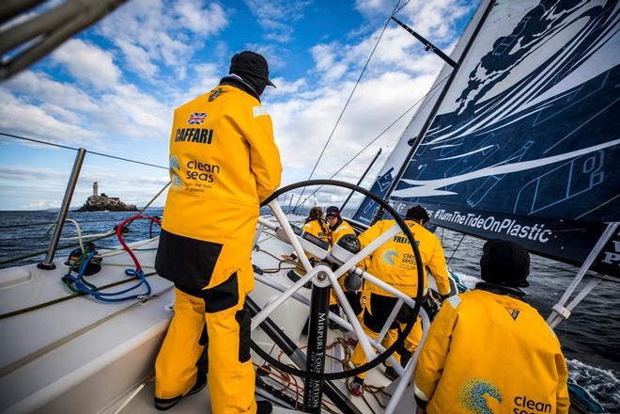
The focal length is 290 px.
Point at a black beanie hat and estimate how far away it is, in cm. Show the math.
Position in the image: (504, 263)
Edge pixels: (482, 249), (529, 284)
Span in pixels = √((529 − 482)² + (284 − 249)²) = 59 px
True span ≈ 26.1 cm
Distance from the camera = focal length × true span / span in pixels = 290 × 26.1 / 59 = 128.3 cm
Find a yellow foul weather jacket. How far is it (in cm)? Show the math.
Position in the image: (217, 184)
Edge pixels: (198, 288), (234, 87)
Span in pixels = √((234 − 198)² + (288 − 87)²) = 204 px
True span ≈ 82.6 cm
Distance from the camera = focal length × true span / span in pixels = 290 × 82.6 / 204 = 117.4 cm
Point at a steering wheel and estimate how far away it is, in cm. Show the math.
Position in the image: (334, 285)
Edge pixels: (338, 182), (344, 377)
Span in pixels = √((344 − 338)² + (377 − 182)²) = 195 px
True span ≈ 96.8 cm
Distance from the camera = focal length × true span / span in pixels = 290 × 96.8 / 195 = 144.0 cm
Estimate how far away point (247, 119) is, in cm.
119.2
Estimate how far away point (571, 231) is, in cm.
174.0
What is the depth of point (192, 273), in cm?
113.5
